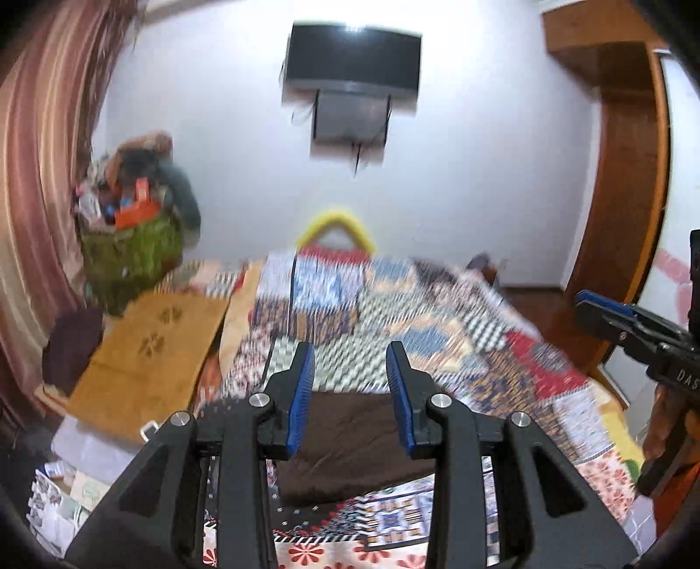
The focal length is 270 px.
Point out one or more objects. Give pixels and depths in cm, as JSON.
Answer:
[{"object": "brown folded cloth", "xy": [355, 442], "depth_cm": 30.7}, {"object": "wall-mounted TV", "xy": [352, 56], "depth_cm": 106.5}, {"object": "heaped green basket", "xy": [131, 253], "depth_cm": 103.1}, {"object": "tan mat", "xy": [152, 345], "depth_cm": 52.2}, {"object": "patchwork bedspread", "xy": [459, 333], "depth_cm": 55.8}]

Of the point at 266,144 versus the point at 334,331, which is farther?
the point at 266,144

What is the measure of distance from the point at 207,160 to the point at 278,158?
43.5cm

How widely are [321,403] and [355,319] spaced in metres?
0.32

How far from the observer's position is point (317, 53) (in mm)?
1040

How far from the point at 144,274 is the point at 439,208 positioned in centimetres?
176.2

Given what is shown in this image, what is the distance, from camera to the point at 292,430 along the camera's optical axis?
72 millimetres

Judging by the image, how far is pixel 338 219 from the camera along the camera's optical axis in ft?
5.08

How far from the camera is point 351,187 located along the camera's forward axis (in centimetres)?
148.7

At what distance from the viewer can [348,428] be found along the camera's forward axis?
1.078 ft

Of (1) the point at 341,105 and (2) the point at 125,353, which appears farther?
(1) the point at 341,105

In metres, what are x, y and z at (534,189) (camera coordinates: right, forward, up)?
(1.355, 1.569, 0.686)

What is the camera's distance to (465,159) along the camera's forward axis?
1449mm

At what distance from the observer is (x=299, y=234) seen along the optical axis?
5.188 feet

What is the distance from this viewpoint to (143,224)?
3.399 feet

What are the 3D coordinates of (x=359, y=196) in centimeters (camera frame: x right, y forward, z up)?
(4.7, 151.4, 49.9)

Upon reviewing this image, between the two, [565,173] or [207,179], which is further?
[565,173]

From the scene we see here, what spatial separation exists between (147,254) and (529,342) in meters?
1.59
